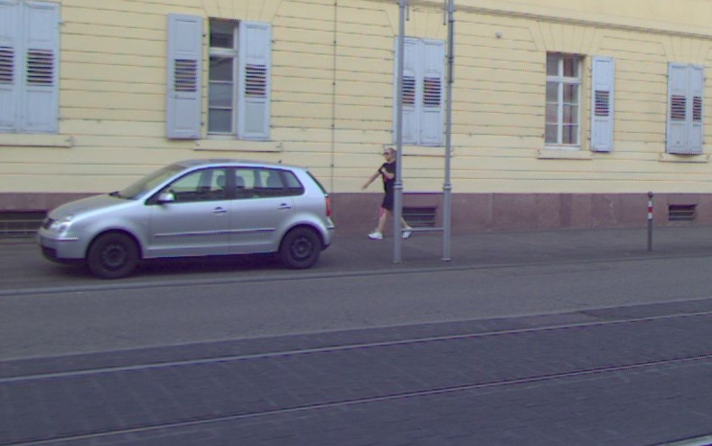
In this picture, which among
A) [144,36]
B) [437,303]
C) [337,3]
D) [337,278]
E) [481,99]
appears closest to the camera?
[437,303]

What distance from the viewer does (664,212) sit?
20.3 m

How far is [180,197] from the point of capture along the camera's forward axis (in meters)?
11.9

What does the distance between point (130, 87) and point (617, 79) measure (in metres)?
10.4

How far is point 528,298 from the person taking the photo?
953 centimetres

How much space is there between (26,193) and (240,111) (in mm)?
3644

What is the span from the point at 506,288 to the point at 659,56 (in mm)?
11571

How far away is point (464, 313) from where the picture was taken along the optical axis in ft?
27.5

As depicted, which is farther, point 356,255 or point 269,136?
point 269,136

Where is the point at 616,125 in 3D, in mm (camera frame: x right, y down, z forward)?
(5869, -2087, 19373)

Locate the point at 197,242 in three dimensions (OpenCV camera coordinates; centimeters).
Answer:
(-203, 24, 1205)

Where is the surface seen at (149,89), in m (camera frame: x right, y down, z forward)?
(-3.42, -2.19, 15.45)

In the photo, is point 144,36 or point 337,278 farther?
point 144,36

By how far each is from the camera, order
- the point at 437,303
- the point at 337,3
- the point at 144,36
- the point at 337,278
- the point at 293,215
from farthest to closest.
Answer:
1. the point at 337,3
2. the point at 144,36
3. the point at 293,215
4. the point at 337,278
5. the point at 437,303

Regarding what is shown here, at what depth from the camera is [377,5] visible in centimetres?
1692

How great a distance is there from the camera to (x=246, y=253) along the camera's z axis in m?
13.4

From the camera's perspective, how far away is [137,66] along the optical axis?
15.3 metres

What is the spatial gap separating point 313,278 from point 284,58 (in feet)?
20.5

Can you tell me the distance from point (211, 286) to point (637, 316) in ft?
16.7

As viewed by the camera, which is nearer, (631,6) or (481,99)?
(481,99)

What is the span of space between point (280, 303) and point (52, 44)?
7707mm

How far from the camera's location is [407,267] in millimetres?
12400

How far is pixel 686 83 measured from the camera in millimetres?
19904
